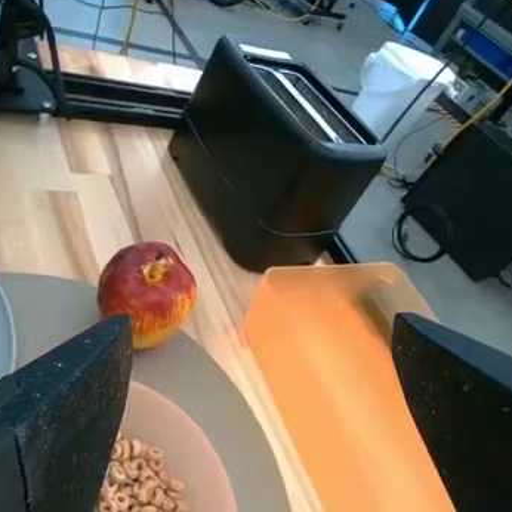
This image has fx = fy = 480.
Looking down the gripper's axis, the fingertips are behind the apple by 22 cm.
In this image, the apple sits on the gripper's left.
